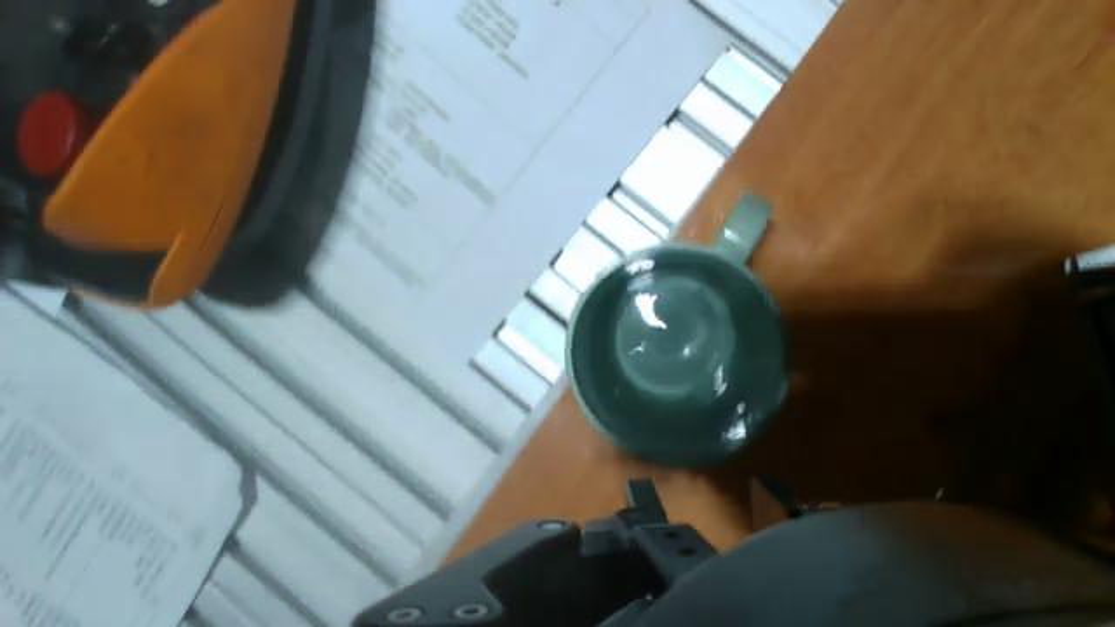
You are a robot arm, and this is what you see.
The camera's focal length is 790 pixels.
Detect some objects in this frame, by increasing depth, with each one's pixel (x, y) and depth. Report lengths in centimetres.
- white paper sheet: [492, 129], 39.9 cm
- white paper sheet: [115, 512], 42.2 cm

